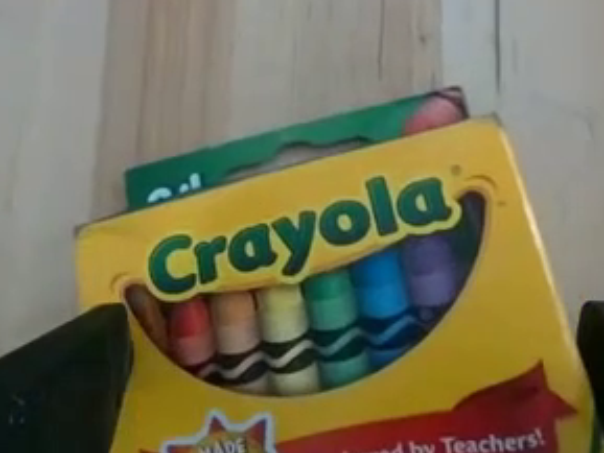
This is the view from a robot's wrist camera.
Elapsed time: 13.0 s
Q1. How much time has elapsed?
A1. The elapsed time is 13.0 s.

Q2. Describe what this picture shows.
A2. A yellow and green Crayola box with colorful crayons showing through its window sits in front of a mostly green box on a pale wooden surface, with dark gripper fingers at the edges.

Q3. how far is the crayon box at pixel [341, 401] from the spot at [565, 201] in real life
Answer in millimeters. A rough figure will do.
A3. 57

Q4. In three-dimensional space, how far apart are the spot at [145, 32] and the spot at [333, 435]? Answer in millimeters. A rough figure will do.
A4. 92

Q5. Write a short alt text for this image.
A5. Crayola crayons in a yellow box on a light wooden surface.

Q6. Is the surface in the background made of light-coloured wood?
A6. Yes, it looks like pale wood.

